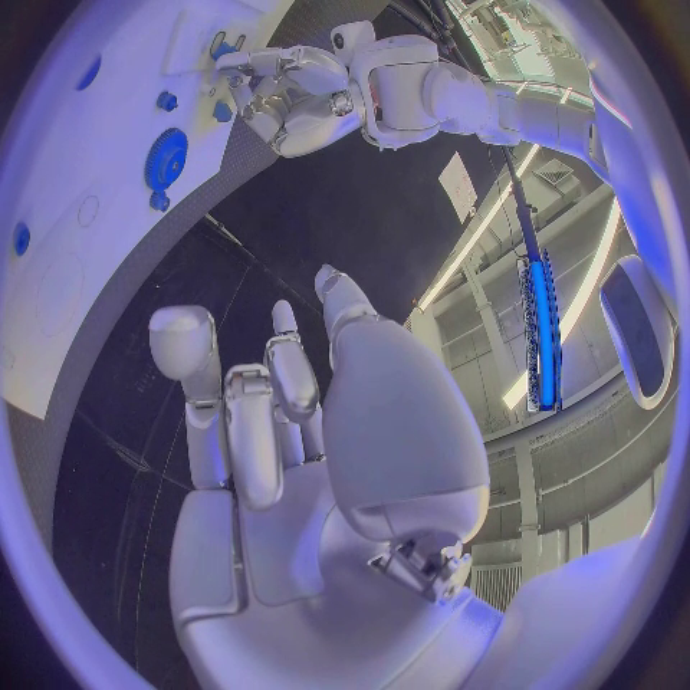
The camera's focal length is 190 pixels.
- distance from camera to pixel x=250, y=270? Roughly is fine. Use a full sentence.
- The range from the camera to pixel x=250, y=270 is 89 cm.
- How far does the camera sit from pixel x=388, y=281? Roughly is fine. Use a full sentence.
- The camera is separated from pixel x=388, y=281 by 111 cm.
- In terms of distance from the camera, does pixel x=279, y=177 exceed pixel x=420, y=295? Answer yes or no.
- no
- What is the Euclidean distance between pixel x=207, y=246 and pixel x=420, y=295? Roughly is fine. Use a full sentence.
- From pixel x=207, y=246 to pixel x=420, y=295 it is 121 cm.
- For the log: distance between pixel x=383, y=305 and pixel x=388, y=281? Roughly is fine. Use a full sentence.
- The vector from pixel x=383, y=305 to pixel x=388, y=281 has a length of 13 cm.
